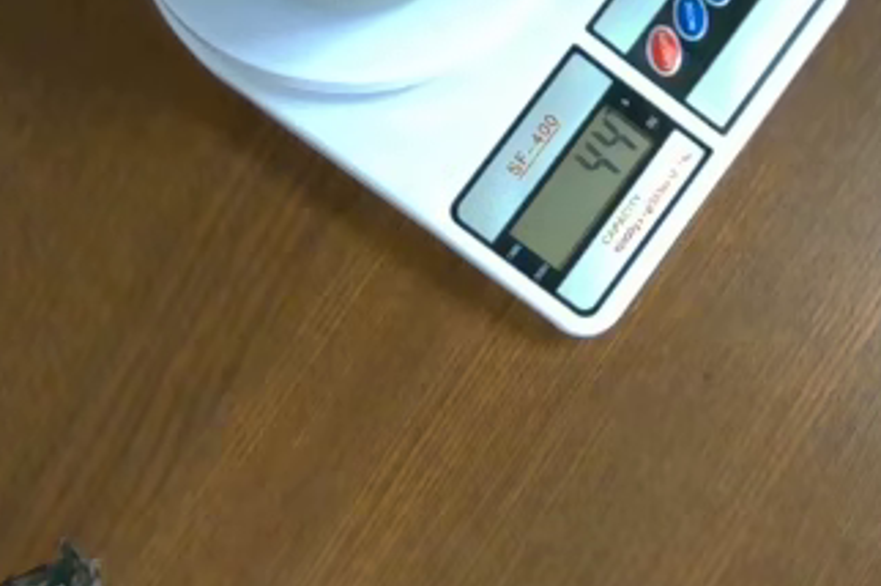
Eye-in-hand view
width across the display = 0.8 inches
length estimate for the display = 2.1 inches
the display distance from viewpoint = 11.1 inches
